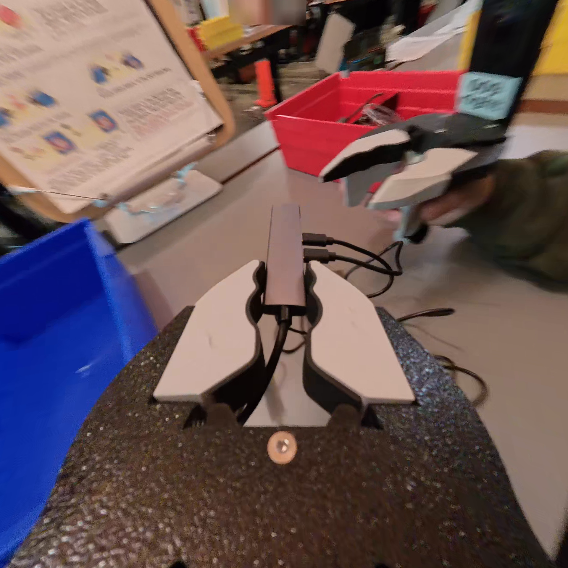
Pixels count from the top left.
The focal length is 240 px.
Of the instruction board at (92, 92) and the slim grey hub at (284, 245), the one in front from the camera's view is the slim grey hub.
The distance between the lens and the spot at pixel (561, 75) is 0.48 metres.
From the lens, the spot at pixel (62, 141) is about 0.32 metres away.
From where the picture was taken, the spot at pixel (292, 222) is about 0.16 metres away.
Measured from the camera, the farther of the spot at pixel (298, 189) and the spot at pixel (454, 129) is the spot at pixel (298, 189).
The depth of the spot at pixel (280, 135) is 0.44 metres.
